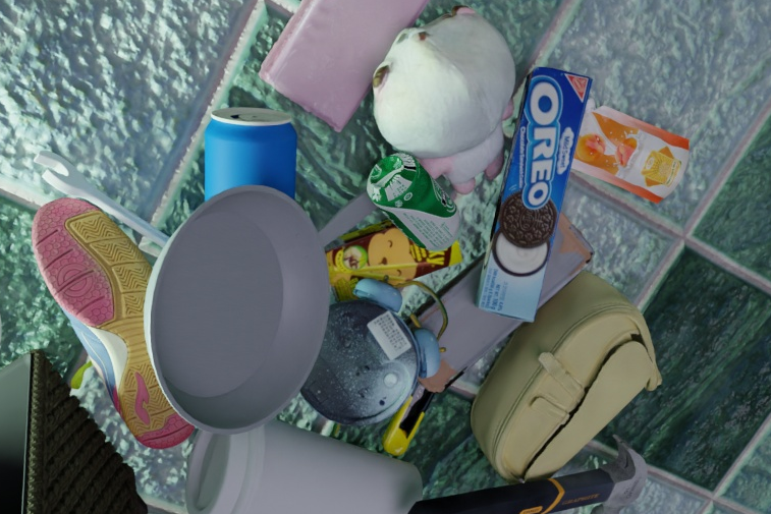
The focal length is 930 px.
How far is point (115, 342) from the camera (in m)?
0.807
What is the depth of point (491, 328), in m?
0.894
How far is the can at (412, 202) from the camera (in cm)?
83.2
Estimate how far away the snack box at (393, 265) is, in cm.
90.4
